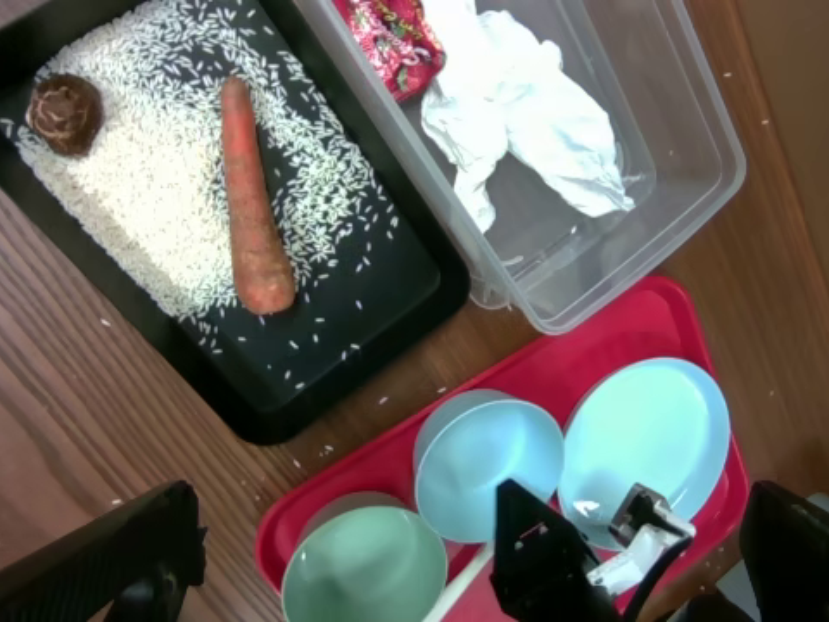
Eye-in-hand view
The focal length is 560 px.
**Question:** Where is the red wrapper vertically relative to where my hand is pointing, in the wrist camera image? Answer in inches. No need to be exact.
**Answer:** up by 3 inches

**Question:** Quick one: is the red wrapper leftward of the tool tip? Yes or no?
**Answer:** yes

**Question:** How far must the jaws travel forward to reach the level of the red wrapper? Answer in inches. No need to be exact.
**Answer:** 13 inches

**Question:** How much does the wrist need to advance for the fingertips to be even with the pale blue bowl at (491, 441)? Answer in inches. No need to be exact.
**Answer:** 12 inches

**Question:** distance gripper fingertips→the black tray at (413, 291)? Answer in inches. No need to be exact.
**Answer:** 13 inches

**Question:** In which lateral direction, left or right, does the pale blue bowl at (491, 441) sit relative to the gripper?
**Answer:** right

